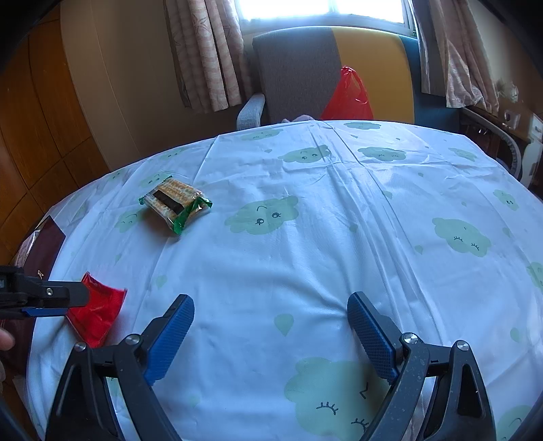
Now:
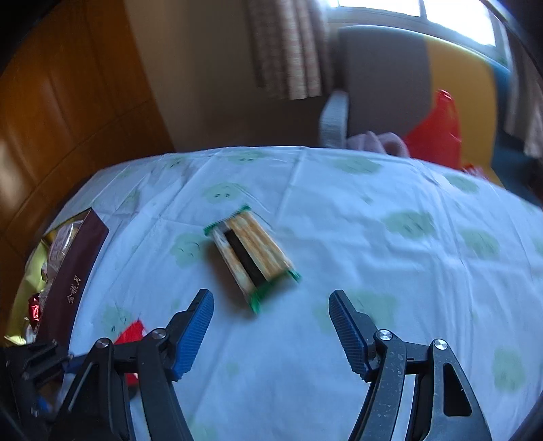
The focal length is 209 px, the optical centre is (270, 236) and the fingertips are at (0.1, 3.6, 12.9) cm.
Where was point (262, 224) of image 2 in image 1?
[181, 181]
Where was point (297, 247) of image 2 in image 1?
[210, 190]
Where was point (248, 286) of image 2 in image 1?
[170, 214]
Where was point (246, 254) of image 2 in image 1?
[169, 198]
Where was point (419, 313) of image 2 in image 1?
[323, 202]
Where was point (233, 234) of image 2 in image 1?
[160, 192]
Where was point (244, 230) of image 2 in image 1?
[167, 187]
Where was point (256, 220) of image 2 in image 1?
[176, 180]
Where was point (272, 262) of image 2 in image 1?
[187, 195]
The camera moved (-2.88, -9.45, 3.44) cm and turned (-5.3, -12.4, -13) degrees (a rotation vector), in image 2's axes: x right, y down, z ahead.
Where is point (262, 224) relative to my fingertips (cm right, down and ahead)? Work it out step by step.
Match in image 1: (181, 181)
Lens distortion: too large to triangulate
Estimated depth ≈ 22.5 cm
Right of the camera = (x - centre x) × depth / focal length = (262 - 270) × 22.5 / 209 = -0.9 cm
Down from the camera = (y - centre y) × depth / focal length = (224 - 236) × 22.5 / 209 = -1.3 cm
From the fingertips = (right, down, depth) - fingertips = (-0.9, -1.3, 22.5) - (0.1, 3.6, 12.9) = (-1.0, -4.9, 9.6) cm
Would closing now pinch that exact spot? no
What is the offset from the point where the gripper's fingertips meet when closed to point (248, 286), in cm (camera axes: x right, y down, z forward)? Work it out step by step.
Match in image 1: (170, 214)
Lens distortion: small
Without the rotation = (170, 214) rotated by (5.3, 12.4, 13) degrees = (229, 181)
Shift in y = 181 - 286 = -105 px
Pixels from centre = 181 - 236 = -55 px
Depth = (focal length × move down - pixels from centre × move ahead) / shift = (209 × (-9.45) - (-55) × 3.44) / (-105) = (-1975.05 - (-189.2)) / (-105) = -1785.85 / (-105) = 17.0 cm
Right of the camera = (x - centre x) × depth / focal length = (248 - 270) × 17.0 / 209 = -1.8 cm
Down from the camera = (y - centre y) × depth / focal length = (286 - 236) × 17.0 / 209 = 4.1 cm
From the fingertips = (right, down, depth) - fingertips = (-1.8, 4.1, 17.0) - (0.1, 3.6, 12.9) = (-1.9, 0.5, 4.1) cm
Would closing now pinch that exact spot? no
